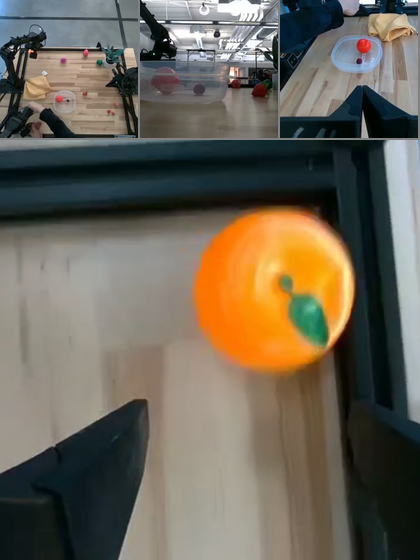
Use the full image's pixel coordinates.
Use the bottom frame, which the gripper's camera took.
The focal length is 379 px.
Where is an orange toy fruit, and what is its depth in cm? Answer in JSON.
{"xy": [272, 286], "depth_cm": 10.7}
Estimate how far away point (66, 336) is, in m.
0.15
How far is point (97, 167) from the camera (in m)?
0.13
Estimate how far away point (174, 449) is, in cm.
15.2
